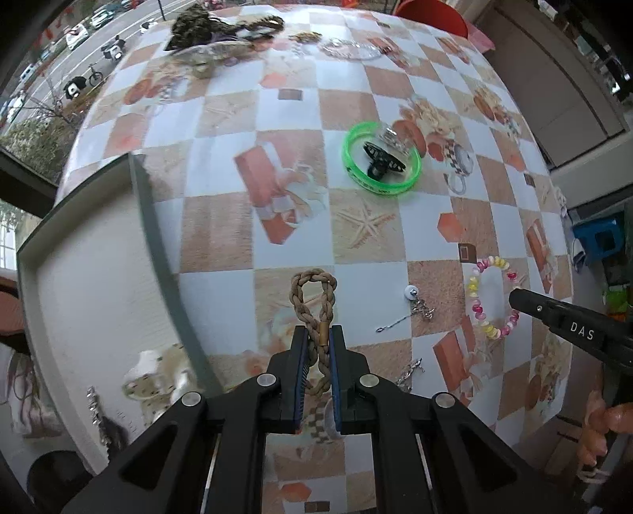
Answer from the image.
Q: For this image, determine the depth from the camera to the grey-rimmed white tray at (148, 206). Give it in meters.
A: Close to 0.160 meters.
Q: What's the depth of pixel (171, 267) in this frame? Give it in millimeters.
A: About 173 millimeters from the camera.
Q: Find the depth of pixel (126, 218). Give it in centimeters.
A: I'd say 16.7 centimeters.
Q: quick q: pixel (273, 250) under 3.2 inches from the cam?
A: No.
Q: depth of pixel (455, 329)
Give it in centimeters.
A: Approximately 20.0 centimeters.
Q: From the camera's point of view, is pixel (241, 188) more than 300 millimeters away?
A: No.
